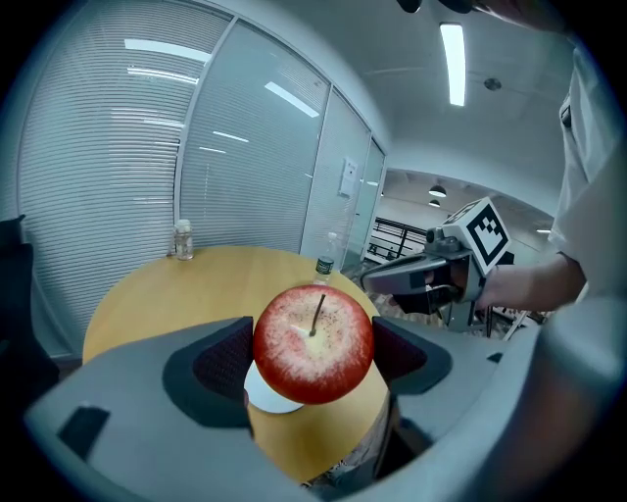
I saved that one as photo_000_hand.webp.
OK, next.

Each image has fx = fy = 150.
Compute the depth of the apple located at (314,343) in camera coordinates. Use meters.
0.06 m
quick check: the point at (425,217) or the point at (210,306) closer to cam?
the point at (210,306)
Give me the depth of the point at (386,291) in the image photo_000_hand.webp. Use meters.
0.17 m
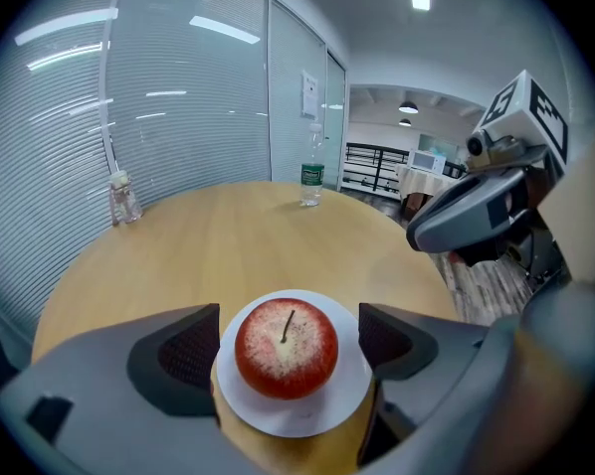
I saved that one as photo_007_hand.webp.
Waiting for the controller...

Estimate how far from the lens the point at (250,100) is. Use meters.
0.79 m
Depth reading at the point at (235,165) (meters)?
0.91 m
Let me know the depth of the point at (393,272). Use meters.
0.22 m
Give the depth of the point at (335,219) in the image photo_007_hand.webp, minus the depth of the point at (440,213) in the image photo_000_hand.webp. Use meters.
-3.68 m
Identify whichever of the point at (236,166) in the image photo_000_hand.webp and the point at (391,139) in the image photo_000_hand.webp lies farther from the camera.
the point at (391,139) in the image photo_000_hand.webp
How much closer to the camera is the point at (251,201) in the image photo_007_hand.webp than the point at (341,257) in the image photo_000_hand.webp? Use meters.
1.92 m
